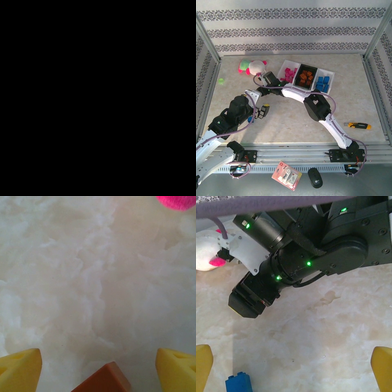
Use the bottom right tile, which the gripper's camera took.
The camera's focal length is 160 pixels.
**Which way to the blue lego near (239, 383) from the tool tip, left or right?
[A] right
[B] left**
[B] left

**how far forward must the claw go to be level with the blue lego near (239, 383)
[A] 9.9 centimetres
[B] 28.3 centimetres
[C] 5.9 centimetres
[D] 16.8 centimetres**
[A] 9.9 centimetres

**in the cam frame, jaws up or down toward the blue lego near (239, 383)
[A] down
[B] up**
[A] down

